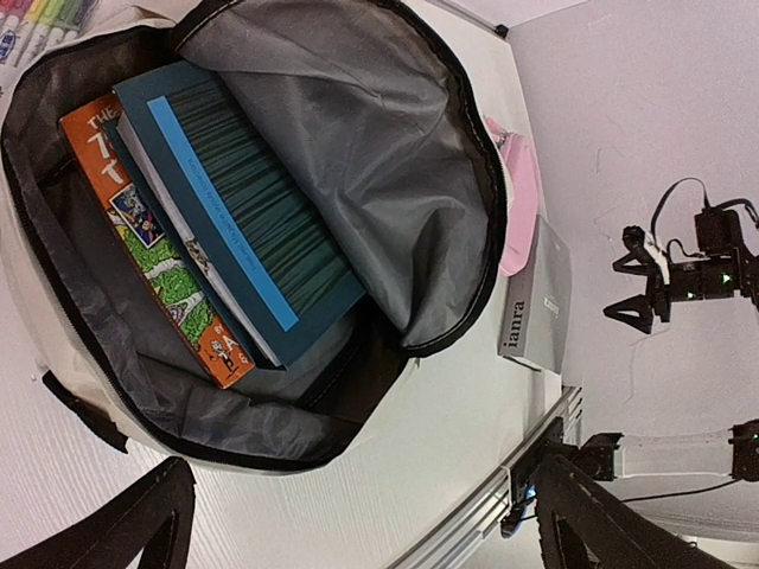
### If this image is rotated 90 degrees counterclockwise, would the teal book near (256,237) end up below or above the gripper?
Below

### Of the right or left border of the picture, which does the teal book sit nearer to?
Left

